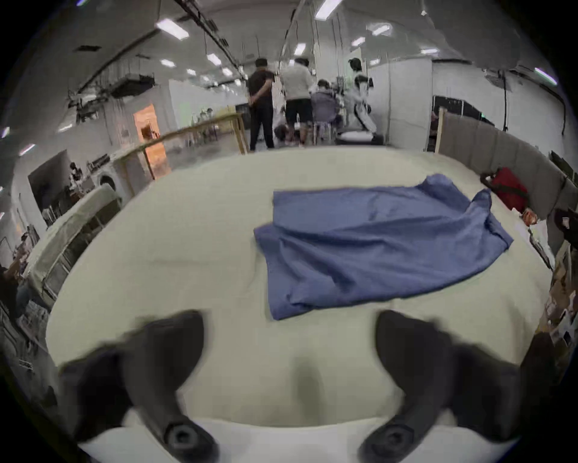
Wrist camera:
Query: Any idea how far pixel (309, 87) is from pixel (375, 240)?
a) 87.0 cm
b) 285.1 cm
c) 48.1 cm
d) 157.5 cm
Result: b)
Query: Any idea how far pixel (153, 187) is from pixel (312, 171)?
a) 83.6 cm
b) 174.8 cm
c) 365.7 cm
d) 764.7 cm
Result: a)
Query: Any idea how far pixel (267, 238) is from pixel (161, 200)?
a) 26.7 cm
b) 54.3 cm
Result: b)
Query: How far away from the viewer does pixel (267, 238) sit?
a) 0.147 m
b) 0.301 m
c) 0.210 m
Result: b)
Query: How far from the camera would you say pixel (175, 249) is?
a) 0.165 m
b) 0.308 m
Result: b)
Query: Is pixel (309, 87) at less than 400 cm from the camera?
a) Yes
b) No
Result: a)
